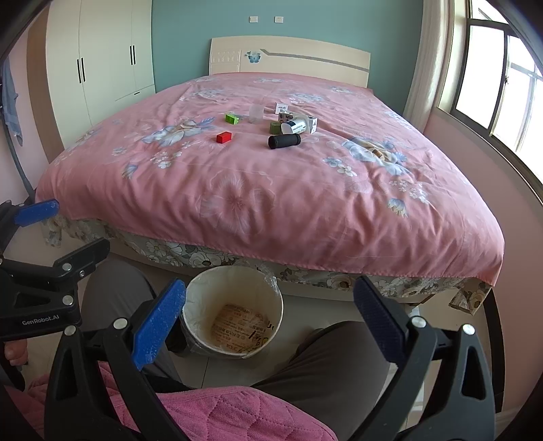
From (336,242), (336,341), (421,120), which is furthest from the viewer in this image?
(421,120)

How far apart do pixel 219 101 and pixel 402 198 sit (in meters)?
0.840

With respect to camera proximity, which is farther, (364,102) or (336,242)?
(364,102)

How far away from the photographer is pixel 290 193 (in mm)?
381

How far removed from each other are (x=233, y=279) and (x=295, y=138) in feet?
1.372

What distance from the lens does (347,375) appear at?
0.204 m

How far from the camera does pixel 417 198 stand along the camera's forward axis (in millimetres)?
387

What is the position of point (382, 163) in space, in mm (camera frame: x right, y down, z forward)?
(309, -159, 491)

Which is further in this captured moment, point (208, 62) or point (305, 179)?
point (208, 62)

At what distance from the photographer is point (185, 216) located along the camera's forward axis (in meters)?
0.394

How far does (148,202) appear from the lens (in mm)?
388

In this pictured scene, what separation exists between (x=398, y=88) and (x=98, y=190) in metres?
2.725

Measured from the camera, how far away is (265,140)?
0.520 m

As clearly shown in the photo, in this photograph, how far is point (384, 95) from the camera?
178.4cm

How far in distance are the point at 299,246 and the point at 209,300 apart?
0.372 m

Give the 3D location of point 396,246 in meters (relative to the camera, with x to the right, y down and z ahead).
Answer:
(0.259, 0.048, 0.364)

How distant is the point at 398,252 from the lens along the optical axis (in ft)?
1.214

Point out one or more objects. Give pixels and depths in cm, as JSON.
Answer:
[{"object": "red block", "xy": [224, 137], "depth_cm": 49.4}, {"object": "black cylinder", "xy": [284, 141], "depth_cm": 47.4}]
